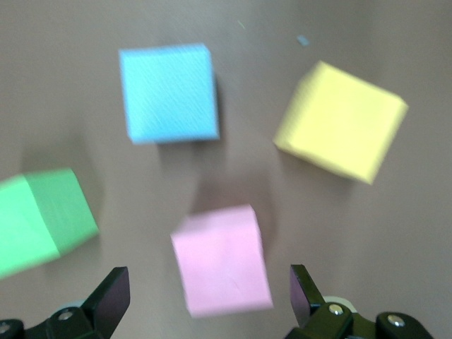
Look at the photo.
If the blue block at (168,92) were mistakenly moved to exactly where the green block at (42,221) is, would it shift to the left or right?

left

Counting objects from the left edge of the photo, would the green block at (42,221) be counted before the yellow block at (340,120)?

yes

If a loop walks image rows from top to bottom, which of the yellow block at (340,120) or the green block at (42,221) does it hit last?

the green block

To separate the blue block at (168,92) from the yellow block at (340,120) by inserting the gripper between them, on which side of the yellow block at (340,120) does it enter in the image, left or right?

left

